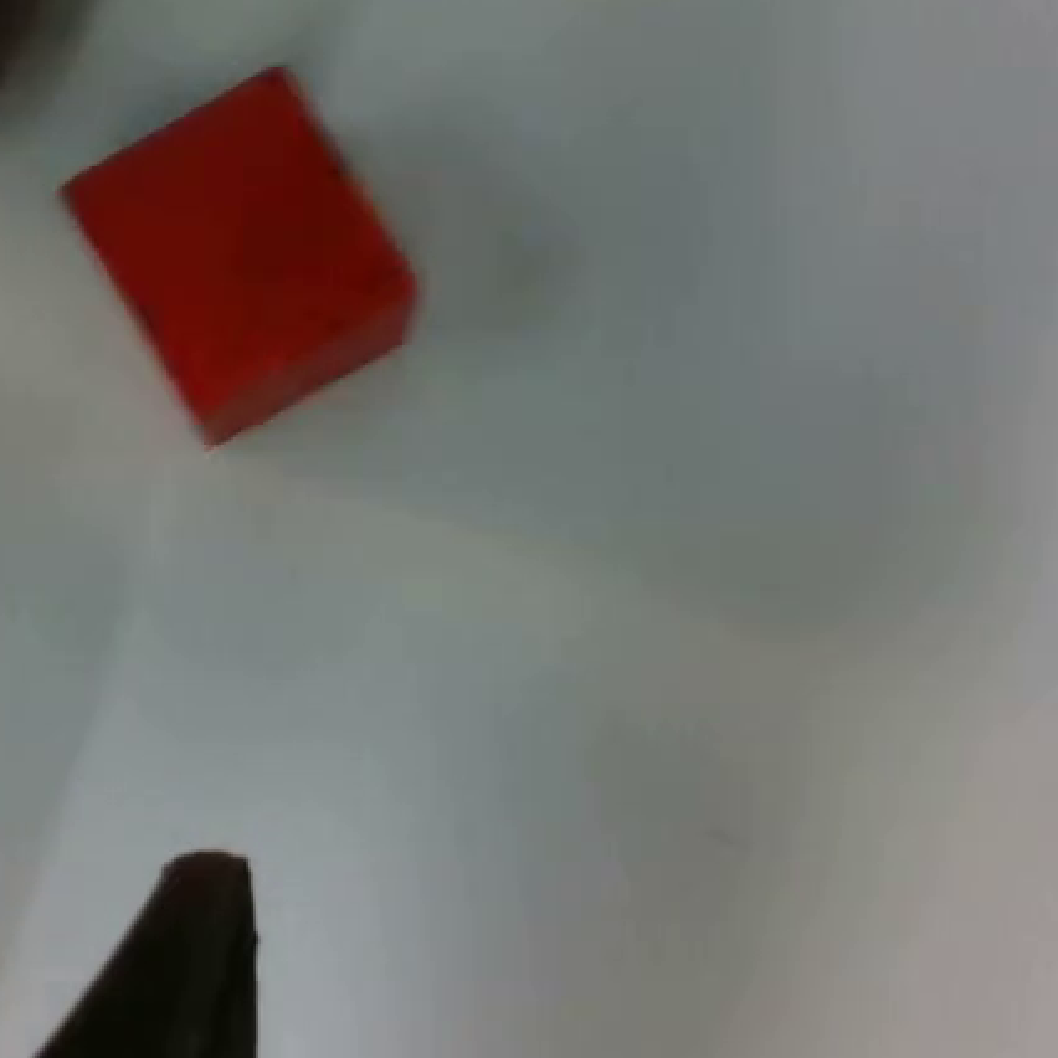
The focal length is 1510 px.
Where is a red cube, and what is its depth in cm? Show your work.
Pixel: (244, 254)
Edge pixels: (171, 122), (326, 383)
Size in the image = sqrt((326 - 171)^2 + (383 - 122)^2) = 304 px
True size: about 5.9 cm
Depth = focal length * true size / size in the image = 1510 * 5.9 / 304 = 29.3 cm
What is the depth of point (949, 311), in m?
0.322
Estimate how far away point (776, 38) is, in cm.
32.8
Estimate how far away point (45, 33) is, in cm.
32.9
